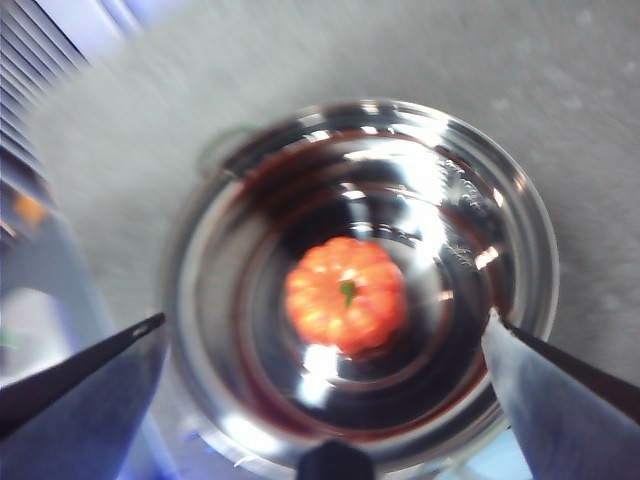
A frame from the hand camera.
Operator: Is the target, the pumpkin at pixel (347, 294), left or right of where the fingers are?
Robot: right
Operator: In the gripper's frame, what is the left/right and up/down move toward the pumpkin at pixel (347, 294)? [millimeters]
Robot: right: 13, down: 65
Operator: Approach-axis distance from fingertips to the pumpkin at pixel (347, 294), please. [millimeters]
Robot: 140
